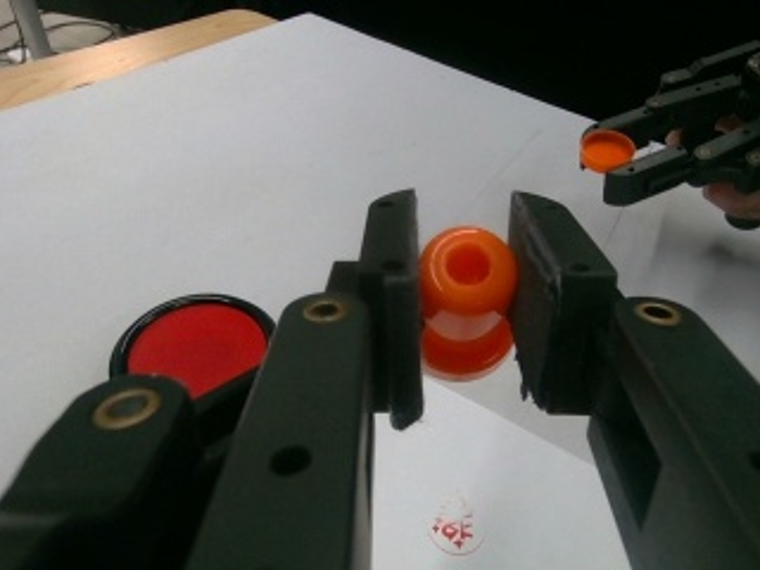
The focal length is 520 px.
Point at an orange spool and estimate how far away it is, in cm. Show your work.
Pixel: (466, 260)
Endpoints: (469, 226), (469, 378)
Apparent span = 378 - 226 = 152 px
Actual span ≈ 3.0 cm
Distance = focal length * actual span / apparent span = 520 * 3.0 / 152 = 10.3 cm
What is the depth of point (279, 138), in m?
0.373
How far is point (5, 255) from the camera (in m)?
0.255
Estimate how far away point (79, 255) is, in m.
0.263
